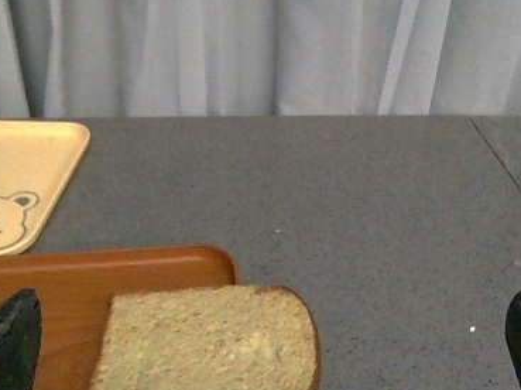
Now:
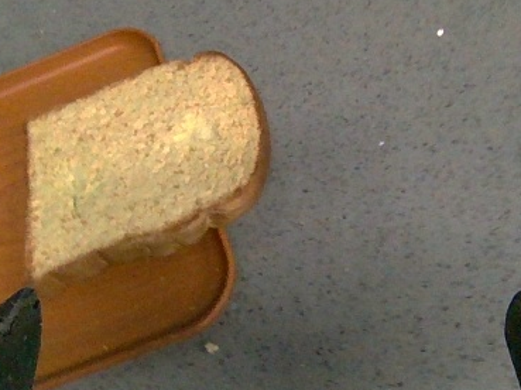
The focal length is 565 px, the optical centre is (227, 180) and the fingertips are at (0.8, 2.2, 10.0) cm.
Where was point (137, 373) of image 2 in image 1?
out of view
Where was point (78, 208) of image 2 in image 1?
[141, 384]
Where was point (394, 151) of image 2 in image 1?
out of view
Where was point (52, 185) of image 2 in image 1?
[122, 357]
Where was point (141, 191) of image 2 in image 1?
[202, 386]
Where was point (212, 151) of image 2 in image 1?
[272, 371]
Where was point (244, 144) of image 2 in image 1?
[300, 373]
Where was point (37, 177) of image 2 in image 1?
[110, 345]
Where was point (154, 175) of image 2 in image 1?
[216, 376]
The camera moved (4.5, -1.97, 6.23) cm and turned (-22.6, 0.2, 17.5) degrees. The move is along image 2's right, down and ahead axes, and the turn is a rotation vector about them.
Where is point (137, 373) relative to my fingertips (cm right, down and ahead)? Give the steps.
Same point in image 1: out of view, so can't triangulate
Depth by eye ~ 27.2 cm
Right of the camera = (x - centre x) * depth / focal length = (137 - 227) * 27.2 / 565 = -4.3 cm
Down from the camera = (y - centre y) * depth / focal length = (373 - 180) * 27.2 / 565 = 9.3 cm
Offset = (right, down, depth) - fingertips = (-4.3, 9.3, 27.2) - (0.8, 2.2, 10.0) = (-5.1, 7.1, 17.2) cm
Would closing now pinch that exact spot? no
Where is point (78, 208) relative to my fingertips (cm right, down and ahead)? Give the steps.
Same point in image 1: (141, 384)
Lens distortion: small
Without the rotation = (141, 384) rotated by (22.6, -0.2, -17.5) degrees = (173, 172)
Parallax in x = 173 - 78 = 95 px
Pixels from centre = 173 - 227 = -54 px
Depth = (focal length * move right - pixels from centre * move ahead) / parallax = (565 * 4.5 - (-54) * 6.23) / 95 = (2542.5 - (-336.42)) / 95 = 2878.92 / 95 = 30.3 cm
Right of the camera = (x - centre x) * depth / focal length = (78 - 227) * 30.3 / 565 = -8.0 cm
Down from the camera = (y - centre y) * depth / focal length = (208 - 180) * 30.3 / 565 = 1.5 cm
Offset = (right, down, depth) - fingertips = (-8.0, 1.5, 30.3) - (0.8, 2.2, 10.0) = (-8.8, -0.7, 20.3) cm
Would closing now pinch that exact spot? no
